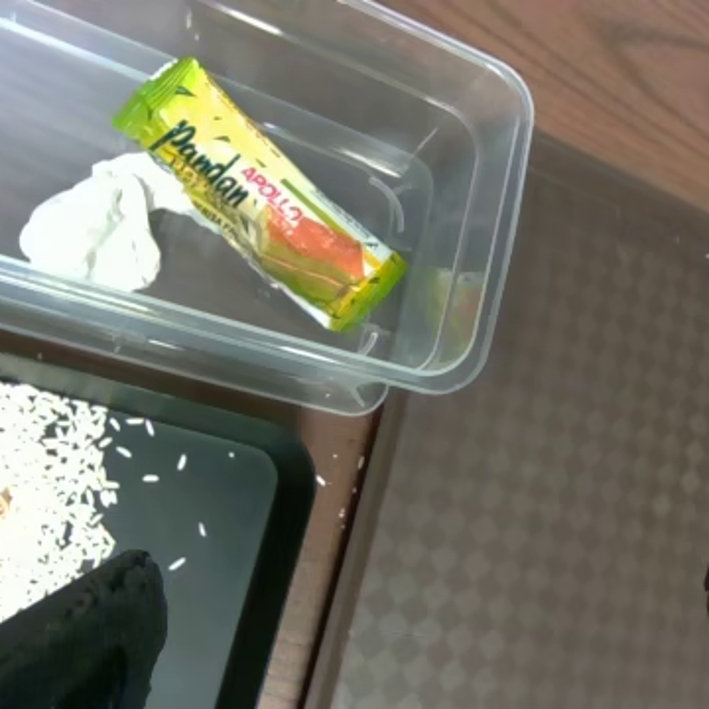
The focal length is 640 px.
Query: What's the left/right, up/down, in/out move that gets the jaws onto the white tissue @ 87,239? Tell me briefly.
Result: It needs 134 millimetres to the left, 4 millimetres up and 171 millimetres forward.
Query: gripper axis vs the snack wrapper @ 302,243: inside 30 millimetres?
Result: no
Query: In which direction and by how much should the end effector translate sideways to align with the black tray @ 245,493? Tell me briefly.
Result: About 84 millimetres to the left.
